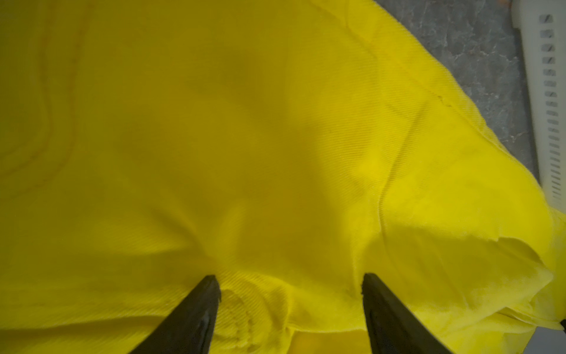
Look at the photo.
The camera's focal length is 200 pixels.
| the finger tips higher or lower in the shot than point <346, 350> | higher |
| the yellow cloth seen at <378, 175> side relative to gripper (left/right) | right |
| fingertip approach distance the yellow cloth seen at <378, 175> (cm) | 4.7 |
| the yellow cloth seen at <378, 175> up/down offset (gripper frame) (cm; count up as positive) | 3.2 |
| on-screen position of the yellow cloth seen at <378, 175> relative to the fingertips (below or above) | above |
